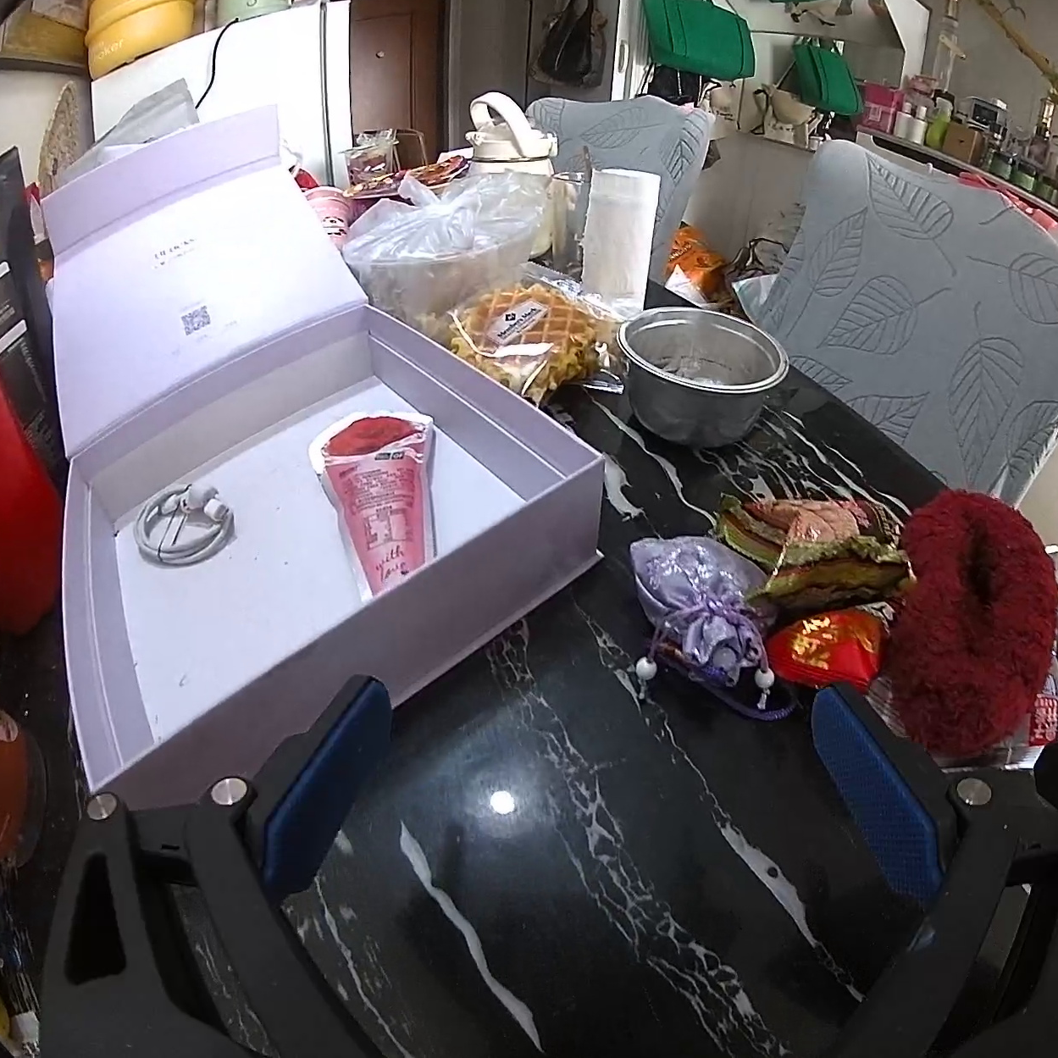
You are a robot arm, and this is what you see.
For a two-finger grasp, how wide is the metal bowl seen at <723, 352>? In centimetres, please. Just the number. 7.3
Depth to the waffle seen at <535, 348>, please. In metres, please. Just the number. 0.287
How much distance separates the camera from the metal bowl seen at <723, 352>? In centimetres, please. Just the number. 31.0
